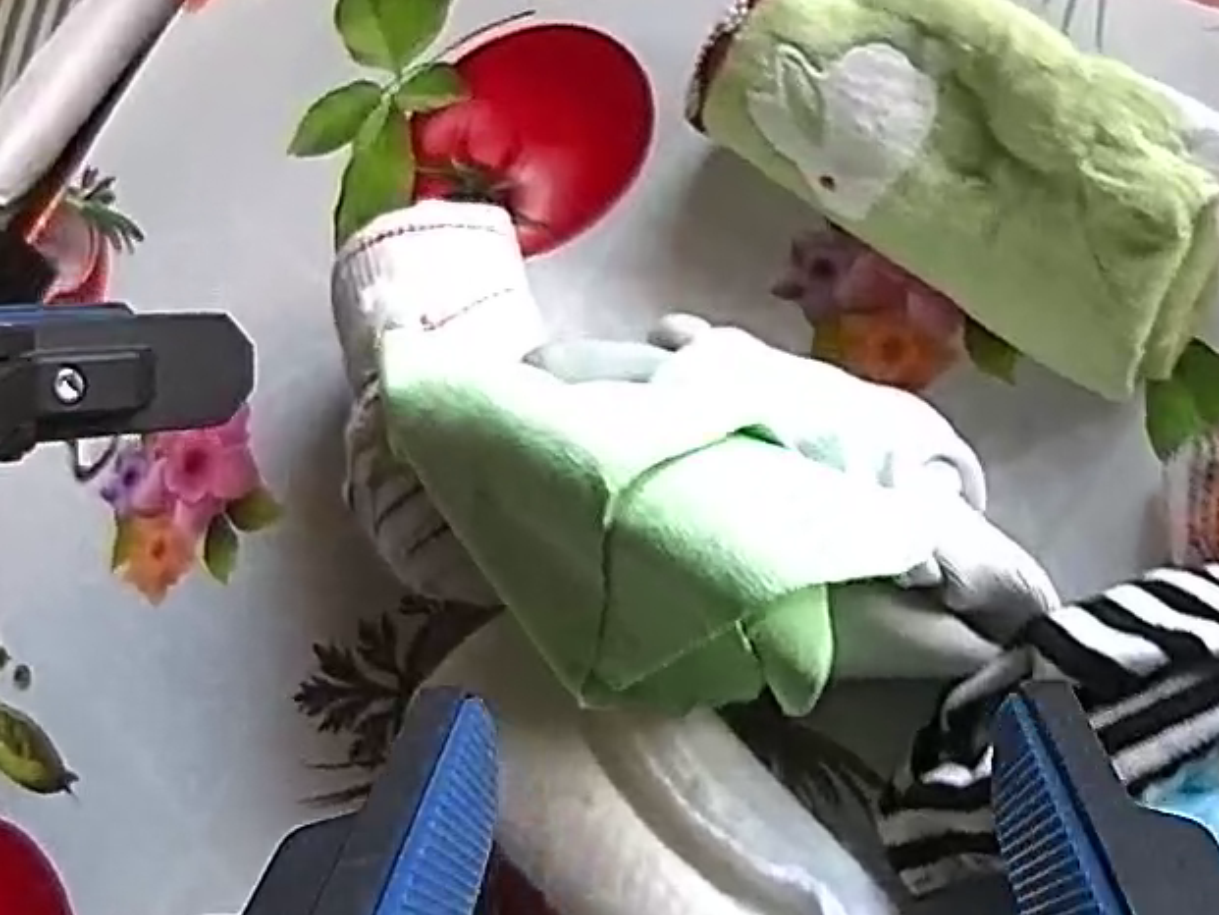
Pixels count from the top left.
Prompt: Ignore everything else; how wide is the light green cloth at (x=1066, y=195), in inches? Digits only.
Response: 2.2

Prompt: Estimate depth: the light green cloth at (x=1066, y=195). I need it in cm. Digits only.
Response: 21.3

